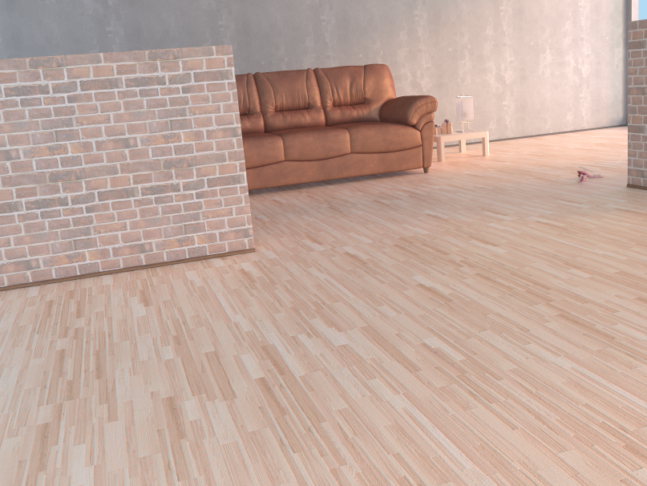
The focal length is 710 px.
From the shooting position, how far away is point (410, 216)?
4300 millimetres

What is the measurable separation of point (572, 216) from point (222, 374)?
2.47 meters

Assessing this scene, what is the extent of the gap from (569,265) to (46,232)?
7.91ft

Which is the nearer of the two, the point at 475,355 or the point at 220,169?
the point at 475,355

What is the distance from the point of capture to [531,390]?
188 cm

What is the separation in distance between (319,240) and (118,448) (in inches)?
87.3

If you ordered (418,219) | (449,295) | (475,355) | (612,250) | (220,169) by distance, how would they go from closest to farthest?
1. (475,355)
2. (449,295)
3. (612,250)
4. (220,169)
5. (418,219)

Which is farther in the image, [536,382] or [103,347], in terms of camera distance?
[103,347]

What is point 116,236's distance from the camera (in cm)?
355

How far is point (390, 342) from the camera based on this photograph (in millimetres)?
2315

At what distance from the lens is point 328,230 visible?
4.12 m

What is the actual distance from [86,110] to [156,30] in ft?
12.4

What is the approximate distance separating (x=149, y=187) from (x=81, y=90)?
55 cm

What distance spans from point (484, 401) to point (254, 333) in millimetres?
957

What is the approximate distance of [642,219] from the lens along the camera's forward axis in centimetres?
369

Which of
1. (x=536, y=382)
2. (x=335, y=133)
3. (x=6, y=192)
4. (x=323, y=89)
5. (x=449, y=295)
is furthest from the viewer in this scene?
(x=323, y=89)

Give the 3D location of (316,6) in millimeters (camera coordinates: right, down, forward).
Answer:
(-72, -2415, 7261)

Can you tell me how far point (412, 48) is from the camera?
7.65 metres

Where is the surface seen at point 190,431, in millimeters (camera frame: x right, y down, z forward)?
(-342, 484, 1851)

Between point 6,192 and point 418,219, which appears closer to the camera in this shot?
point 6,192

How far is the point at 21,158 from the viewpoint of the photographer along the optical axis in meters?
3.35

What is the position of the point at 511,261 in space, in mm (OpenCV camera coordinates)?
(836, 84, 3123)

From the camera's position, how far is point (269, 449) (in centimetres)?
172
